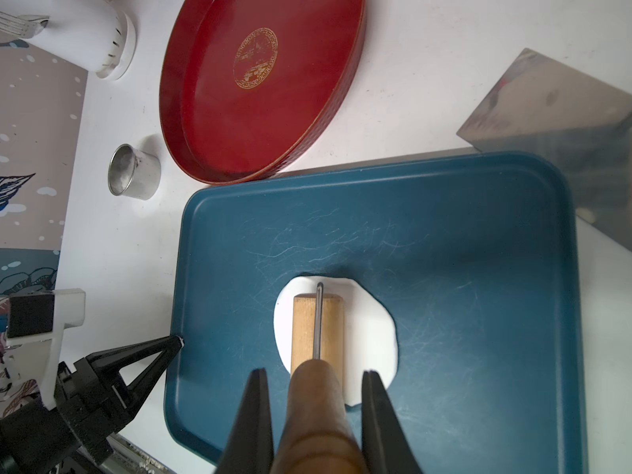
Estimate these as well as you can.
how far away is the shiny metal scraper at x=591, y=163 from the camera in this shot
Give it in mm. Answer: 157
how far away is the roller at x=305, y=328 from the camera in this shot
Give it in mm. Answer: 188
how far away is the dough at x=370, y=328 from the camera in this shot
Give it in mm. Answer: 215
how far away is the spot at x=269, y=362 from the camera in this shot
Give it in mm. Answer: 265
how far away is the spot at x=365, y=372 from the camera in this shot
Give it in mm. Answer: 86
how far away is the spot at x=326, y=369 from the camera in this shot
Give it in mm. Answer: 102
